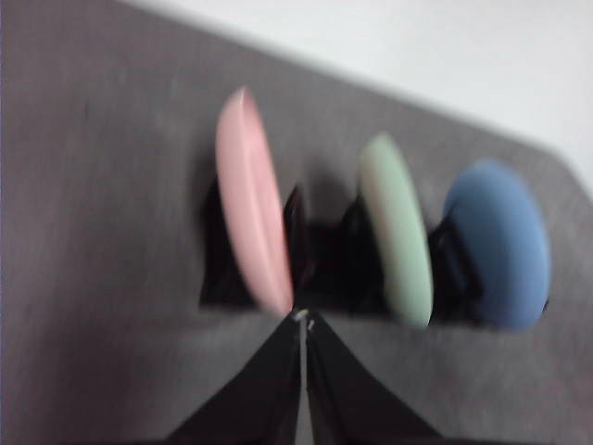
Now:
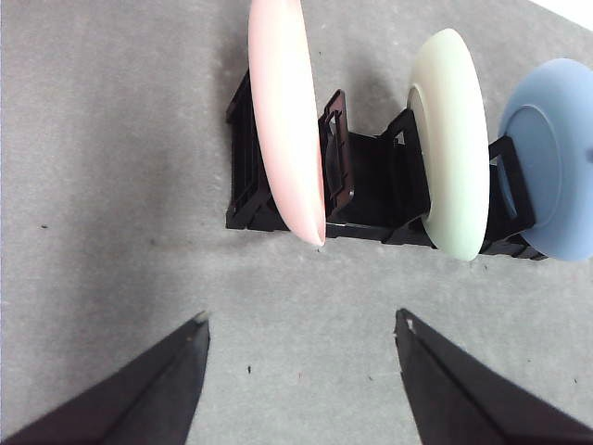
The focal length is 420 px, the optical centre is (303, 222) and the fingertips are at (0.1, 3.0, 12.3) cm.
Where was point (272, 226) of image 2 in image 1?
[243, 304]
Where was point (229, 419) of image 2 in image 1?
out of view
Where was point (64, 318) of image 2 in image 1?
[44, 394]
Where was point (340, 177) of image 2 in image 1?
[302, 254]
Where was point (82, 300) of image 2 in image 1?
[62, 376]
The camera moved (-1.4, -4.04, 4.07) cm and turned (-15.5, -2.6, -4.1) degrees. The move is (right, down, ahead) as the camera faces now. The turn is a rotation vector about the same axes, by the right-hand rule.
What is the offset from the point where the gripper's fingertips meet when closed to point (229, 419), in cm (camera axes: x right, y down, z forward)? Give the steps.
Match in image 1: out of view, so can't triangulate
Depth by eye ≈ 30.8 cm
Right of the camera = (x − centre x) × depth / focal length = (229 − 303) × 30.8 / 420 = -5.4 cm
Down from the camera = (y − centre y) × depth / focal length = (419 − 222) × 30.8 / 420 = 14.4 cm
From the fingertips = (right, down, depth) − fingertips = (-5.4, 14.4, 30.8) − (0.1, 3.0, 12.3) = (-5.5, 11.4, 18.5) cm
Between the fingers? no
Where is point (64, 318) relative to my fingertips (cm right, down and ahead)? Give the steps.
Match in image 1: (44, 394)
Lens distortion: small
Without the rotation = (44, 394) rotated by (15.5, 2.6, 4.1) degrees = (78, 253)
Shift in y = 253 − 318 = -65 px
Pixels from centre = 253 − 222 = 31 px
Depth = (focal length × move down − pixels from centre × move ahead) / shift = (420 × (-4.04) − 31 × 4.07) / (-65) = (-1696.8 − 126.17) / (-65) = -1822.97 / (-65) = 28.0 cm
Right of the camera ≈ -15.8 cm
Down from the camera ≈ 6.4 cm
From the fingertips = (right, down, depth) − fingertips = (-15.8, 6.4, 28.0) − (0.1, 3.0, 12.3) = (-15.9, 3.4, 15.7) cm
Between the fingers? no
